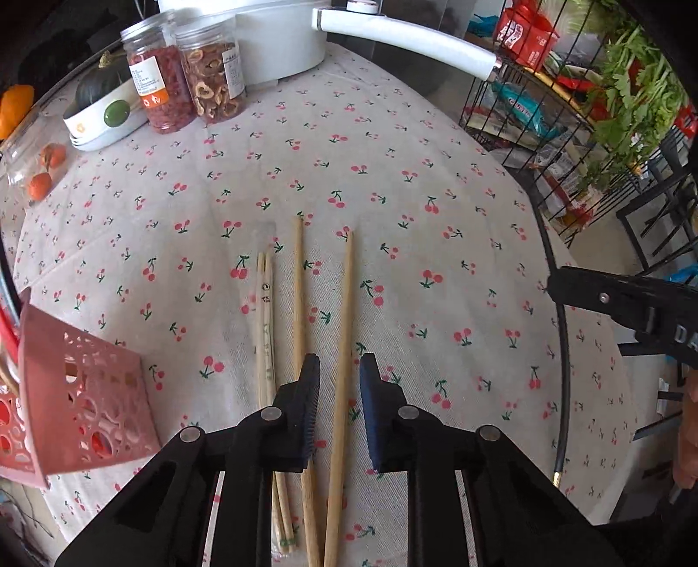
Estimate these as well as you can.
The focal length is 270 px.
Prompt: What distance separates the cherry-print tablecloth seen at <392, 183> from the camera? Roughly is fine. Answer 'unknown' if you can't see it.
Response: 8 inches

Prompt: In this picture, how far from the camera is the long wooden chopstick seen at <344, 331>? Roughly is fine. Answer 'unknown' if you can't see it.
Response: 6 inches

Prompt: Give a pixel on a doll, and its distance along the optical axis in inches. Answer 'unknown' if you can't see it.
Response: unknown

